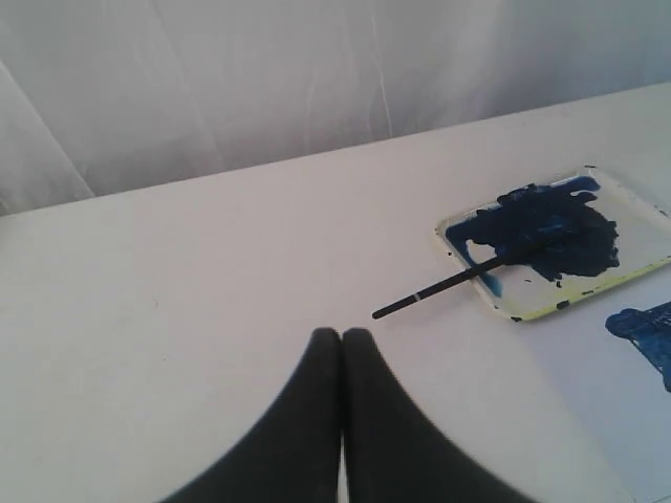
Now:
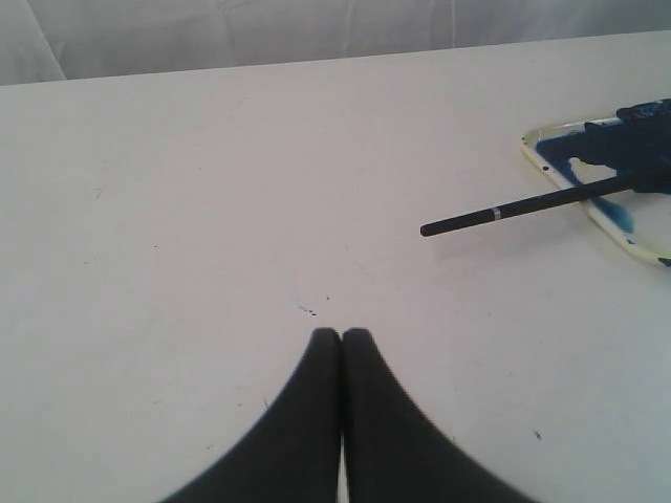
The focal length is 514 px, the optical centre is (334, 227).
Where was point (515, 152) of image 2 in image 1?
[432, 238]
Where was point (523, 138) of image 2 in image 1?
[436, 229]
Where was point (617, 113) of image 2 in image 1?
[497, 200]
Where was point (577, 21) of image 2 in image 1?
[480, 100]
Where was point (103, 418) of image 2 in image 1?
[203, 462]
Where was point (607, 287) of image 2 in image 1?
[484, 338]
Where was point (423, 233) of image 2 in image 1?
[373, 317]
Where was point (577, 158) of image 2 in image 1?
[471, 240]
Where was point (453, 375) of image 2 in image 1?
hidden
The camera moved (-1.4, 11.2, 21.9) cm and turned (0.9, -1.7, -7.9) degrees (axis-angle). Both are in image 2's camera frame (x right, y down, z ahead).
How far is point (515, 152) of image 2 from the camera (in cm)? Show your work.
Match in image 1: (432, 238)
Lens distortion: small
With the camera's turn undone = (432, 238) rotated by (-0.9, 1.7, 7.9) degrees = (445, 261)
Shift in y = 261 − 152 = 109 px
Pixels from centre = 261 − 227 = 34 px
Depth = (focal length × move down − pixels from centre × move ahead) / shift = (514 × 11.2 − 34 × 21.9) / 109 = (5756.8 − 744.6) / 109 = 5012.2 / 109 = 46.0 cm
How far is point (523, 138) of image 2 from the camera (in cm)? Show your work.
Match in image 1: (436, 229)
Lens distortion: small
With the camera's turn undone = (436, 229) rotated by (-0.9, 1.7, 7.9) degrees = (450, 252)
Shift in y = 252 − 138 = 114 px
Pixels from centre = 252 − 227 = 25 px
Depth = (focal length × move down − pixels from centre × move ahead) / shift = (514 × 11.2 − 25 × 21.9) / 114 = (5756.8 − 547.5) / 114 = 5209.3 / 114 = 45.7 cm
